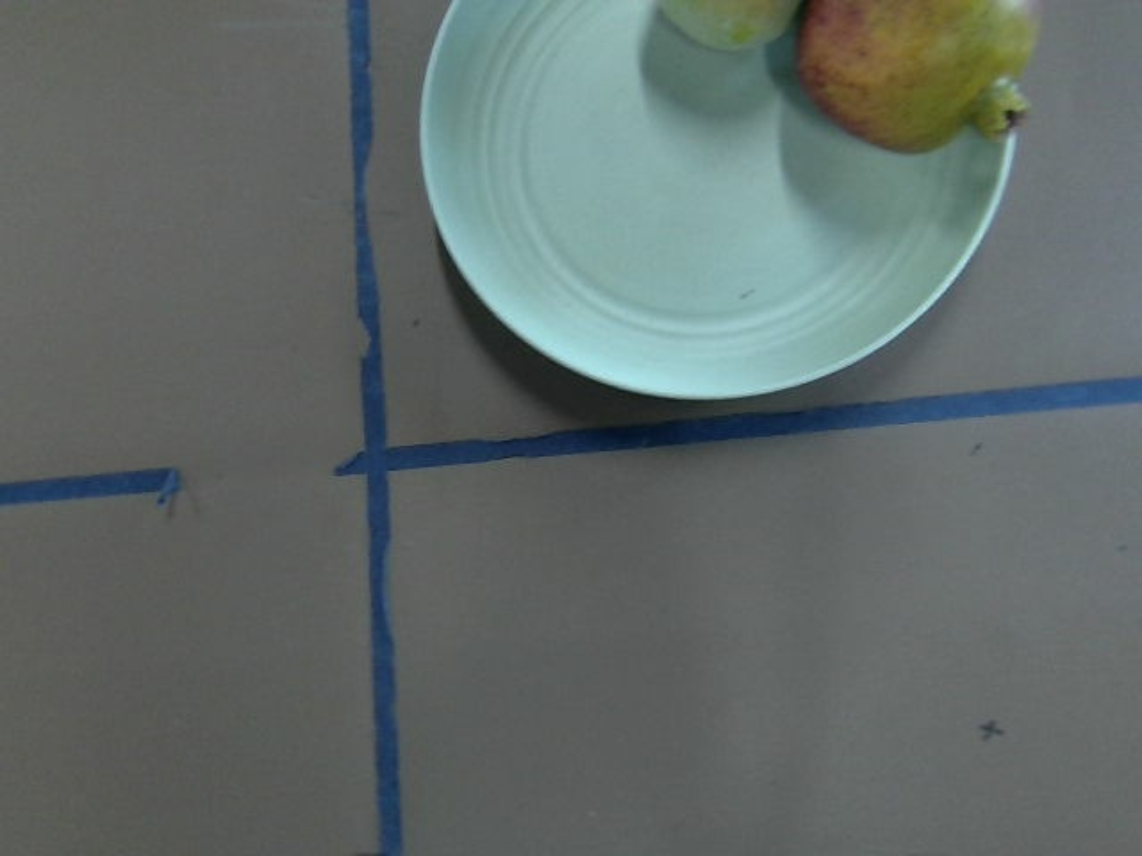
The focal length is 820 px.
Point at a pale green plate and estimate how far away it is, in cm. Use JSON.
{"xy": [645, 197], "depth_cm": 34.5}
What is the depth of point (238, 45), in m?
0.381
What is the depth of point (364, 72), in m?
0.372
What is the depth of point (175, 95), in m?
0.382
